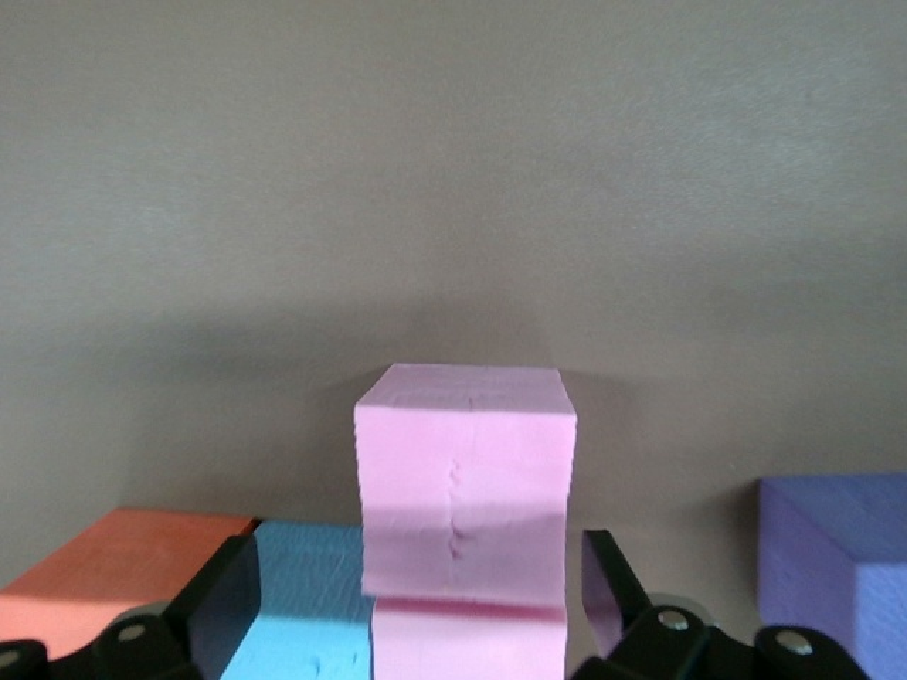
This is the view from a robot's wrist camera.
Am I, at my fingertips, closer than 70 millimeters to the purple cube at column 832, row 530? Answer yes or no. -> No
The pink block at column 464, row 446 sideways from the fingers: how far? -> Should be 1.3 centimeters to the right.
